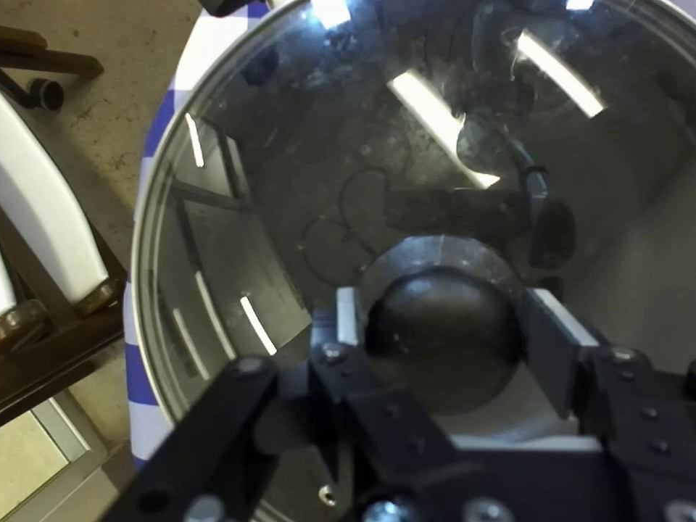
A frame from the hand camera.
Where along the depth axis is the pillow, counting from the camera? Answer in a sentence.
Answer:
I can't find the pillow in this picture.
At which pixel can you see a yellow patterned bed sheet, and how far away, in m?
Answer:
I don't see a yellow patterned bed sheet.
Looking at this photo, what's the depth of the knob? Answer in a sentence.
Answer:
From the viewpoint of this photo, the knob is 0.16 m away.
